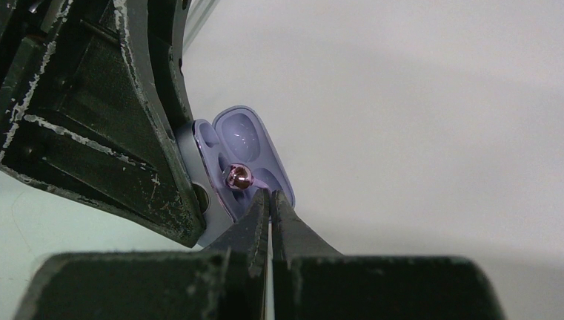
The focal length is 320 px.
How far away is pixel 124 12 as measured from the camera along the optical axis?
0.104 metres

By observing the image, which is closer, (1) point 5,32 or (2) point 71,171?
(1) point 5,32

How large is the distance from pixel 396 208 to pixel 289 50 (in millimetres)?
363

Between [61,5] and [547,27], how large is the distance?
0.585 m

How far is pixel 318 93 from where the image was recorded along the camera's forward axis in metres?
0.617

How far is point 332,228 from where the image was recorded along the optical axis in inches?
24.63

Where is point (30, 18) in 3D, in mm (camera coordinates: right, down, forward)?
(-84, -47, 102)

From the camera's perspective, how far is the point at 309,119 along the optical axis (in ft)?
2.064

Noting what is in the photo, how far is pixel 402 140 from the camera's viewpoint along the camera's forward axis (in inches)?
21.69

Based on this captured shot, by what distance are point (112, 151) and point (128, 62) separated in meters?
0.035

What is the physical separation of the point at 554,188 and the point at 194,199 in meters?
0.538

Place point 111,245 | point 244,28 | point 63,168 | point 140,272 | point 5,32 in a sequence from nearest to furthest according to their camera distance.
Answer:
point 140,272
point 5,32
point 63,168
point 111,245
point 244,28

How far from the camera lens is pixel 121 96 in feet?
0.383

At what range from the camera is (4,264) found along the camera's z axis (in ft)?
1.189

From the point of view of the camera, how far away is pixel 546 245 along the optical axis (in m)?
0.471

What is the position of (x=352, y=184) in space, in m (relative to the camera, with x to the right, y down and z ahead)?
(0.130, 0.045, 0.600)

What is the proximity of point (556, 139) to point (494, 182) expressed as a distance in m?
0.095

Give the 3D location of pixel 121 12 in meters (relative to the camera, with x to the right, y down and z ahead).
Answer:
(-0.054, -0.049, 0.104)

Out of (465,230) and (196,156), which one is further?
(465,230)

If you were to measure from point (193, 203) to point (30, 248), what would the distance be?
393 mm

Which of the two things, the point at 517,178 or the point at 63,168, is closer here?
the point at 63,168

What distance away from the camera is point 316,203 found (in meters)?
0.639

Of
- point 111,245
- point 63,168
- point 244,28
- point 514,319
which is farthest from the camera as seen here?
point 244,28
